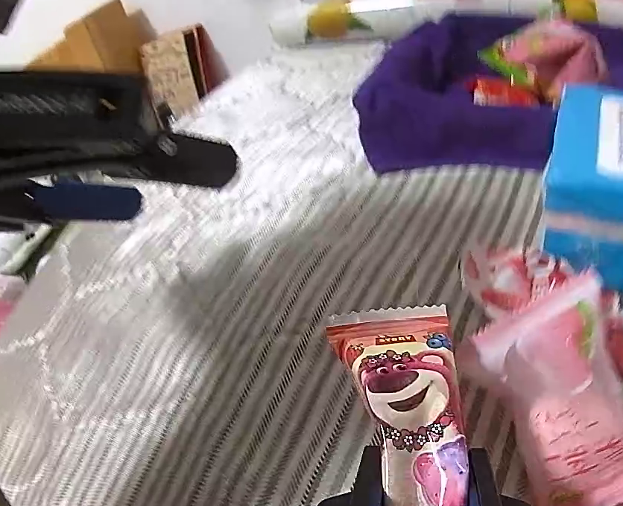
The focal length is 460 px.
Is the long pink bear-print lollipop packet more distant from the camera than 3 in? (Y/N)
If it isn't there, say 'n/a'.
Y.
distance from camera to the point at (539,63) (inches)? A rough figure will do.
~10 in.
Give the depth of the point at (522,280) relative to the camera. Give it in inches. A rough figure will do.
~6 in.
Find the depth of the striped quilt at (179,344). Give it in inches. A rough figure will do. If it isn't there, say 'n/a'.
~9 in.
